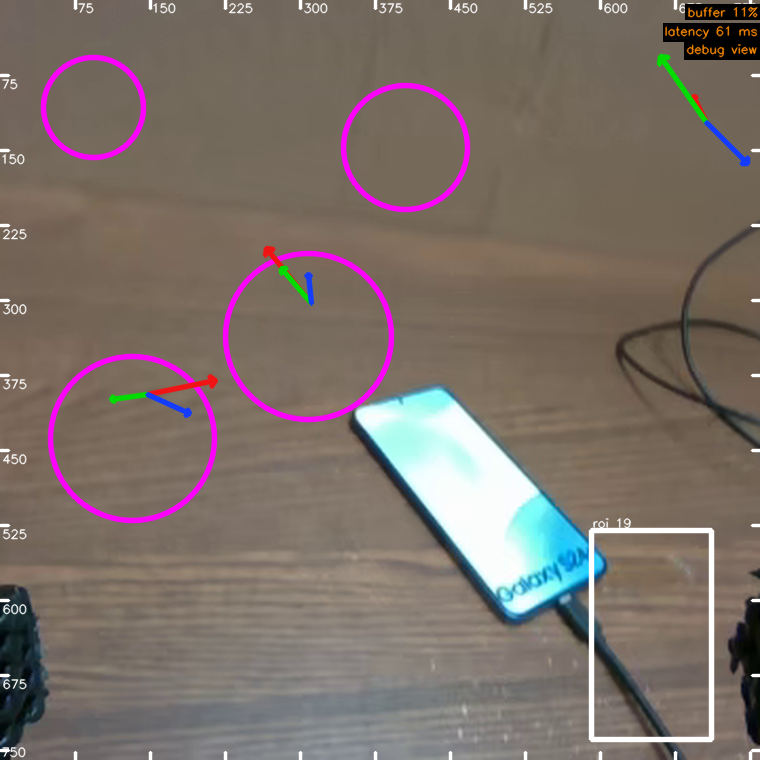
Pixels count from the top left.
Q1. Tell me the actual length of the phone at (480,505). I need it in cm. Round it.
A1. 16 cm

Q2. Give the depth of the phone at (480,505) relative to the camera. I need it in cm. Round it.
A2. 38 cm

